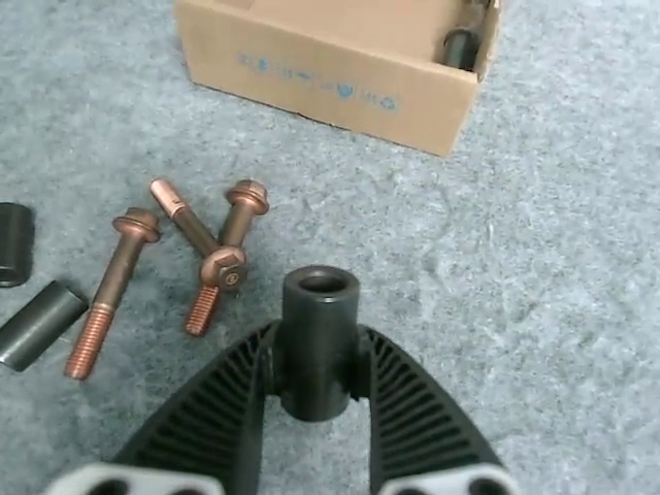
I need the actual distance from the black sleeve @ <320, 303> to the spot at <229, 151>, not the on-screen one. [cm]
15.9 centimeters
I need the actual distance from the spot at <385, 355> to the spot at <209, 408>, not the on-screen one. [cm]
4.4 centimeters
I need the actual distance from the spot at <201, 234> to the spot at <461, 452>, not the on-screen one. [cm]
15.2 centimeters
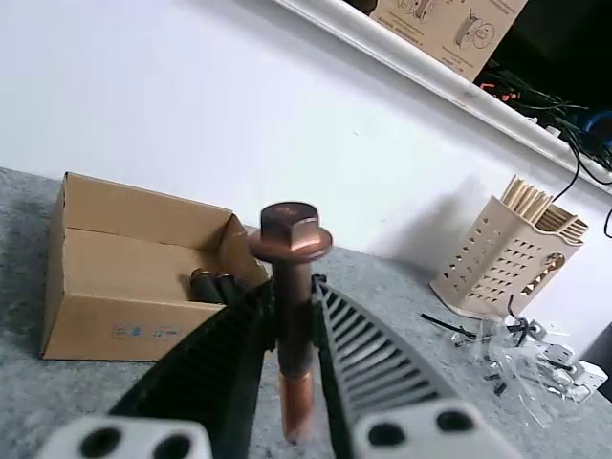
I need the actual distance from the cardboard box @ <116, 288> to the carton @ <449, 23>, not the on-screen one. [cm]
44.3 centimeters
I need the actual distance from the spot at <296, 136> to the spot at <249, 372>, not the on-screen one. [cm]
41.9 centimeters
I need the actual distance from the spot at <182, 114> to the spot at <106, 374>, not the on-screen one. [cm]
26.5 centimeters
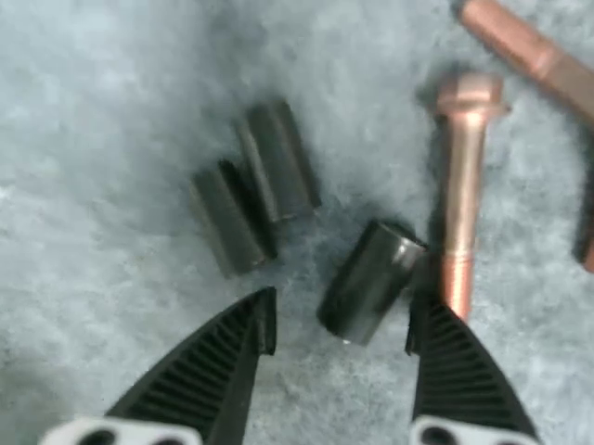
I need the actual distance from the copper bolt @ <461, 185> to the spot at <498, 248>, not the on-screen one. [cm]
2.2 centimeters
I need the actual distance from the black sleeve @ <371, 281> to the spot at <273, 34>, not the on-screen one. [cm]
8.2 centimeters
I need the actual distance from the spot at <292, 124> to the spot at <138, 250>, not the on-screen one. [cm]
7.3 centimeters
